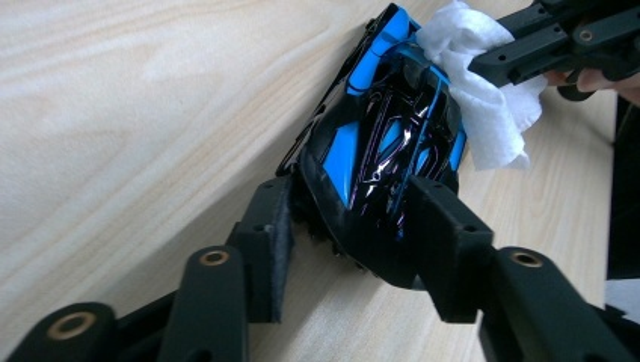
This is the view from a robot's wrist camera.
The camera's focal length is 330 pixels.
Seen from the camera, of point (190, 112) and point (15, 296) the further one is point (190, 112).
Depth-wise, of point (162, 303) and point (65, 252), the nearer is point (162, 303).
The actual distance between point (190, 112) and the car at (385, 151) is close to 7cm.
From the lens, the car at (385, 151) is about 10cm away.
